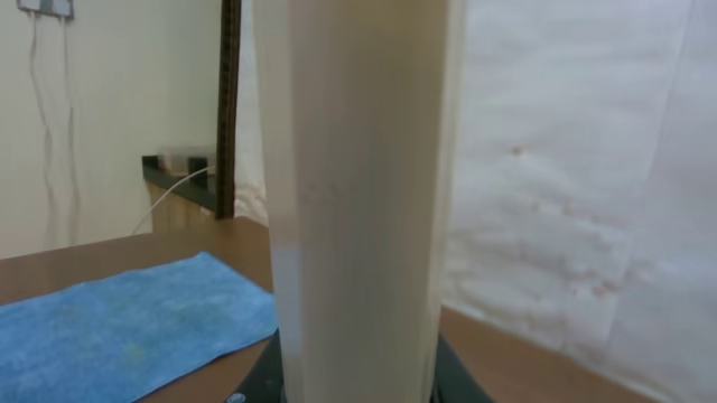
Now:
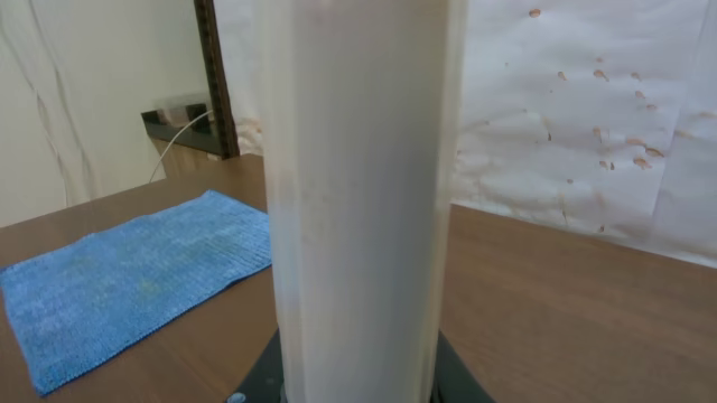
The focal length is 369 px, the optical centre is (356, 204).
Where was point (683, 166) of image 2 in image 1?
[632, 302]
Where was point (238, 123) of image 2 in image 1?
[238, 186]
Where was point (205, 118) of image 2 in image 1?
[205, 172]
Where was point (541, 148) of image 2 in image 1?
[515, 264]
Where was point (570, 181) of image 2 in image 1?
[538, 299]
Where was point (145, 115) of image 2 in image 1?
[145, 159]
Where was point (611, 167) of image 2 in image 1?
[573, 292]
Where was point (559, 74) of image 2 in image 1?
[535, 205]
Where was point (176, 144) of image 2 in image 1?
[172, 193]
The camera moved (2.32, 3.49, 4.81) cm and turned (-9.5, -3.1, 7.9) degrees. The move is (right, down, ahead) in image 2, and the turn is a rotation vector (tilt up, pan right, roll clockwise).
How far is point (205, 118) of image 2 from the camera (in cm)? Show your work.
Match in image 1: (205, 172)
Lens distortion: small
Without the rotation = (205, 172) rotated by (9.5, 3.1, -7.9) degrees = (217, 130)
Parallax in x = 217 - 205 = 12 px
Pixels from centre = 217 - 356 = -139 px
Depth = (focal length × move right - pixels from centre × move ahead) / parallax = (369 × 2.32 - (-139) × 4.81) / 12 = (856.08 - (-668.59)) / 12 = 1524.67 / 12 = 127.1 cm
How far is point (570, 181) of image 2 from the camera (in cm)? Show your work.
Match in image 1: (538, 299)
Lens distortion: small
Without the rotation = (538, 299) rotated by (9.5, 3.1, -7.9) degrees = (566, 211)
Parallax in y = 211 - 181 = 30 px
Pixels from centre = 211 - 204 = 7 px
Depth = (focal length × move down - pixels from centre × move ahead) / parallax = (369 × 3.49 - 7 × 4.81) / 30 = (1287.81 - 33.67) / 30 = 1254.14 / 30 = 41.8 cm
